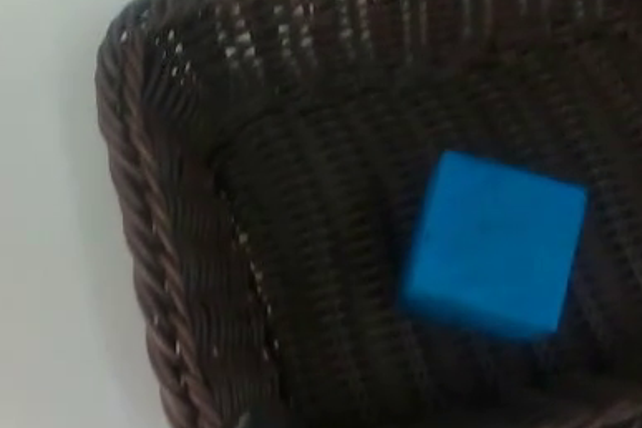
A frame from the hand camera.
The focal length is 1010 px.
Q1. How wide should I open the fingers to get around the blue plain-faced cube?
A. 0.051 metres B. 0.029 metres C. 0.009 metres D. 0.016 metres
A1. A

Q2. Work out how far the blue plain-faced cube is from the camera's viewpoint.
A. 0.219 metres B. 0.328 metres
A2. B

